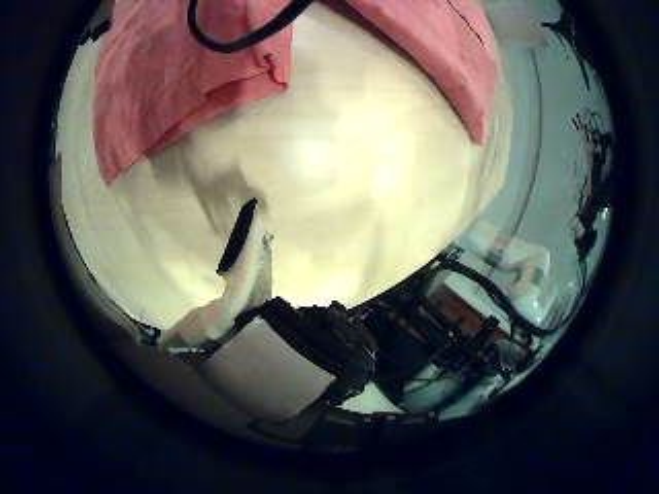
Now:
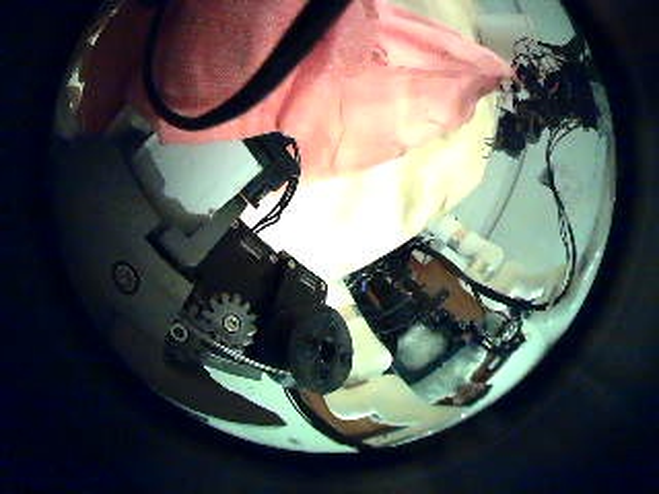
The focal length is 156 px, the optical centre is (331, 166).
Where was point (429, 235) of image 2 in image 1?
[455, 252]
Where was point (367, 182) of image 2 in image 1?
[406, 90]
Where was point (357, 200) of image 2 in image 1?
[388, 127]
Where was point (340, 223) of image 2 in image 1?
[348, 181]
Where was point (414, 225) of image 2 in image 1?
[452, 227]
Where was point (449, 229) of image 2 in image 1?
[486, 236]
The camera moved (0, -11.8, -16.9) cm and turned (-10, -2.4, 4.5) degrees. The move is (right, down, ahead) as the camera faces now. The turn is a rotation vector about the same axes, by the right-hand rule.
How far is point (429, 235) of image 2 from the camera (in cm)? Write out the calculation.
Same point in image 1: (455, 252)
Lens distortion: too large to triangulate
Estimated depth ~ 53.0 cm
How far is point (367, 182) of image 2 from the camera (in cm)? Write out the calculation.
Same point in image 1: (406, 90)
Lens distortion: too large to triangulate
Estimated depth ~ 27.1 cm
